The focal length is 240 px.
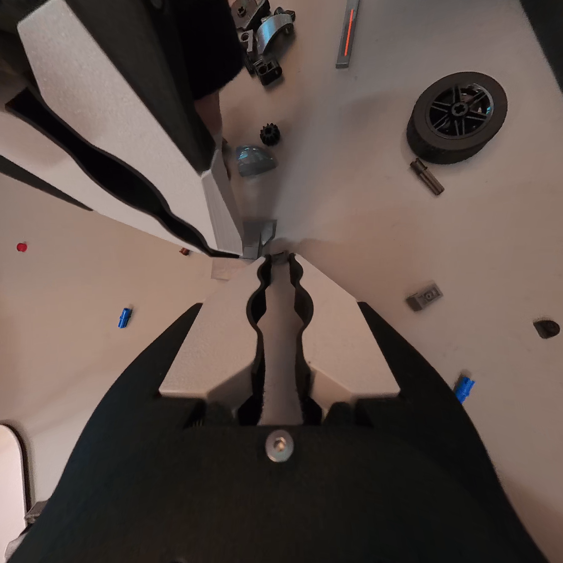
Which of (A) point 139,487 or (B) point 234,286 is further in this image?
(B) point 234,286

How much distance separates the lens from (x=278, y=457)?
0.169ft

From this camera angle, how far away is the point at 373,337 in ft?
0.260

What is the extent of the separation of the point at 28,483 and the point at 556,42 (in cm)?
46.4

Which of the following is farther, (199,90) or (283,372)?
(283,372)

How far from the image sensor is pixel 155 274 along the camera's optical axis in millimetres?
180

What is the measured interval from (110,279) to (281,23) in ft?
0.724

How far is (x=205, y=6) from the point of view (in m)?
0.062

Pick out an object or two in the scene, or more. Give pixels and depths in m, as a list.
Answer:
- tabletop (350, 213): 0.147 m

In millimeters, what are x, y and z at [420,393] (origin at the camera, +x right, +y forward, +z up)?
(37, 63, -30)

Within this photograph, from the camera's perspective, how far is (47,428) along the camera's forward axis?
197 millimetres

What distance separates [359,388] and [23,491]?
0.300 meters

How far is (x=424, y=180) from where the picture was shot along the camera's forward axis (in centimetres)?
13.4

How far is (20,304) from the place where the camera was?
8.47 inches

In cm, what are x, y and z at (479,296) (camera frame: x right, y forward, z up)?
(10.6, 12.6, -0.8)

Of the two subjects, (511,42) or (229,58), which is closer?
(229,58)

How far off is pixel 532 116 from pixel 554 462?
0.573ft

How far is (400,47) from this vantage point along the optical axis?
145 millimetres
